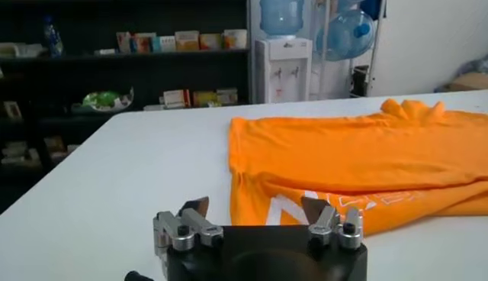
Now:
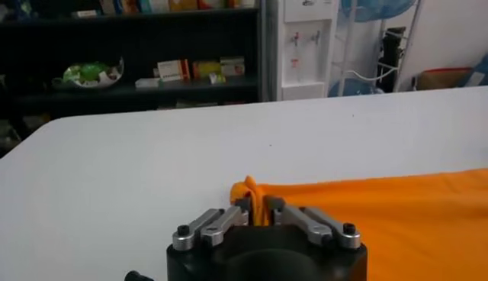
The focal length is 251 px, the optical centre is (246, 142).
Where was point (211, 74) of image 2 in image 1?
[209, 102]
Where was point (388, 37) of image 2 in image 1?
[356, 73]
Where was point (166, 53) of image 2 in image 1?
[171, 83]
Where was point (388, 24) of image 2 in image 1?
[355, 63]
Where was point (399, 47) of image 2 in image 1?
[365, 81]
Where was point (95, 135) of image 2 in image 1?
[150, 120]
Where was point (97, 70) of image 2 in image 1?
[113, 97]
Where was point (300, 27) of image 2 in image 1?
[283, 64]
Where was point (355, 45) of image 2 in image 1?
[330, 79]
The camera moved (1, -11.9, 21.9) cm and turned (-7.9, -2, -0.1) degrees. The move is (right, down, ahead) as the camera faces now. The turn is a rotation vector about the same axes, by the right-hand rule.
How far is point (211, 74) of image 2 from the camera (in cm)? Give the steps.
Same point in image 1: (209, 102)
Lens distortion: small
Without the rotation = (209, 102) rotated by (7.9, 2, 0.1) degrees = (217, 66)
Shift in y = 66 - 74 = -8 px, too small to triangulate
Estimated depth: about 149.1 cm
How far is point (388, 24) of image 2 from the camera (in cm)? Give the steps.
Same point in image 1: (355, 63)
Lens distortion: small
Without the rotation = (355, 63) rotated by (7.9, 2, 0.1) degrees = (372, 21)
Shift in x = 372 - 388 = -16 px
Pixels from centre = 372 - 246 = 126 px
Depth = (focal length * move right - pixels from centre * move ahead) / shift = (251 * 1 - 126 * 21.9) / (-16) = (251 - 2759.4) / (-16) = -2508.4 / (-16) = 156.8 cm
